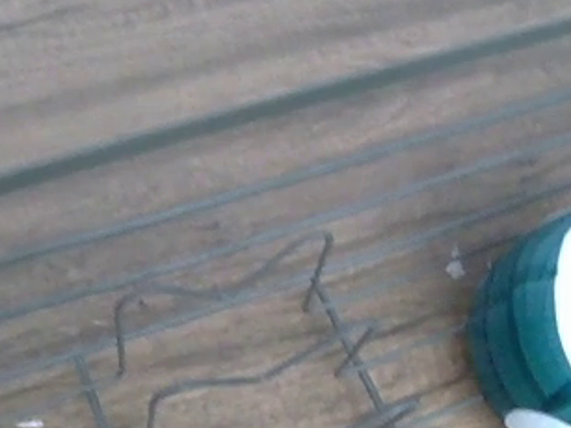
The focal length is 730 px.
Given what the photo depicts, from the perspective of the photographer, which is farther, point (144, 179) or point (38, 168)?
point (144, 179)

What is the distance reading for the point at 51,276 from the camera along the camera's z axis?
319mm

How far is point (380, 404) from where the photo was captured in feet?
1.033

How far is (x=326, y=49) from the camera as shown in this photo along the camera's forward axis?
415mm

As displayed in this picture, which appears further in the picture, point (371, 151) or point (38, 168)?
point (371, 151)

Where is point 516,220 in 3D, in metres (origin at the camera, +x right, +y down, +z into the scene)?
(0.112, 0.004, 0.379)

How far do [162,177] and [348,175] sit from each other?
3.65 inches

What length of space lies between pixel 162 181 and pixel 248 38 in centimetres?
10.4

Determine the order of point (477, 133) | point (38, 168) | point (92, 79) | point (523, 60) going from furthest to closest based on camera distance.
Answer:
point (523, 60)
point (477, 133)
point (92, 79)
point (38, 168)

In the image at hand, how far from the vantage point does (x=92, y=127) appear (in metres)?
0.363

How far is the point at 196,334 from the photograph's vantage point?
31.7 centimetres

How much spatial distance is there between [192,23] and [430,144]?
14.3 centimetres

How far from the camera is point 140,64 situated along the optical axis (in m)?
0.389

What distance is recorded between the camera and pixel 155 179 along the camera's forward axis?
35.4 cm

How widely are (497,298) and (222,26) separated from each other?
21.1 cm

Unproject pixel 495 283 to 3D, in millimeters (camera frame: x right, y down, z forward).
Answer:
(84, 29, 308)

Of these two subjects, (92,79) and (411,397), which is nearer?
(411,397)

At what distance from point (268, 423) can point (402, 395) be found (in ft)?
0.200

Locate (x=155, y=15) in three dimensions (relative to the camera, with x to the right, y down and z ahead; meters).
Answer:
(-0.072, -0.108, 0.408)

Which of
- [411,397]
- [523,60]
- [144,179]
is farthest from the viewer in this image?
[523,60]

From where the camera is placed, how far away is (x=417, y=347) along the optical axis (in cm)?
33.3

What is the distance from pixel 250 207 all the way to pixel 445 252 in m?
0.096

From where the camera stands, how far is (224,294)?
32.9 cm
